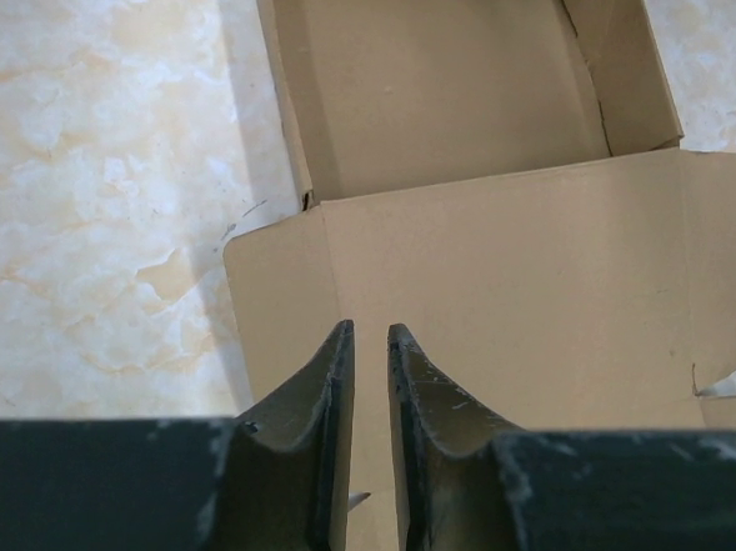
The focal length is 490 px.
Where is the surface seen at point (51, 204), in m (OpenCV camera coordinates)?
(-0.197, -0.044, 0.303)

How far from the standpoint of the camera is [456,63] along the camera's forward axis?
0.374 metres

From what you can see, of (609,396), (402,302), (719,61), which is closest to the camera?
(402,302)

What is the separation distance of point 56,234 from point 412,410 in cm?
29.8

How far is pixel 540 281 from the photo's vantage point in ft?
1.014

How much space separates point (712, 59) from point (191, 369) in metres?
0.499

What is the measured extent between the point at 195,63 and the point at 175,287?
6.19 inches

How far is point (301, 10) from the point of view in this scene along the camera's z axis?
14.08 inches

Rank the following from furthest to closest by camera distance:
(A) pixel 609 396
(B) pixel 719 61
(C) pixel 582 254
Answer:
(B) pixel 719 61 > (A) pixel 609 396 > (C) pixel 582 254

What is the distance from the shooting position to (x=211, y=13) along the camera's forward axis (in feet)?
1.130

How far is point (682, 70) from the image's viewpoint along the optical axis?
41.5 cm

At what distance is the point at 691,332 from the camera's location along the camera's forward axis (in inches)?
13.55

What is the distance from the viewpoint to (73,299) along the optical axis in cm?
29.7

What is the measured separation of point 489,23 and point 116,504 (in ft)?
1.415

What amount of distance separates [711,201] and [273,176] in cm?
30.4

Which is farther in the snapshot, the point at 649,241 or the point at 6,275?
the point at 649,241

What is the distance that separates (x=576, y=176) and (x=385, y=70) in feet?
0.522

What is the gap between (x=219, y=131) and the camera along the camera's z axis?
33.1 centimetres

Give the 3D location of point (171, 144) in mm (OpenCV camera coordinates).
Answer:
(-130, -87, 323)

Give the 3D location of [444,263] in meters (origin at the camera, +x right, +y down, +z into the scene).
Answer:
(0.046, -0.008, 0.293)

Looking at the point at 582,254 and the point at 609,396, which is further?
the point at 609,396

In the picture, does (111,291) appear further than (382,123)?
No

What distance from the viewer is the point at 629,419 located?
0.340 meters
